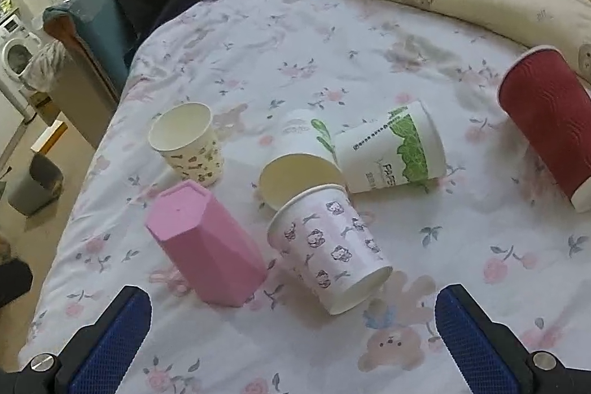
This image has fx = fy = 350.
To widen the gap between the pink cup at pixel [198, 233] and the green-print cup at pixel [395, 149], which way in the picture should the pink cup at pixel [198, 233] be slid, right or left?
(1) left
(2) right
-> (1) left
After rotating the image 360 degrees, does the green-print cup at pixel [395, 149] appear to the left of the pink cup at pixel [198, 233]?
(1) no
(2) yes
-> (1) no
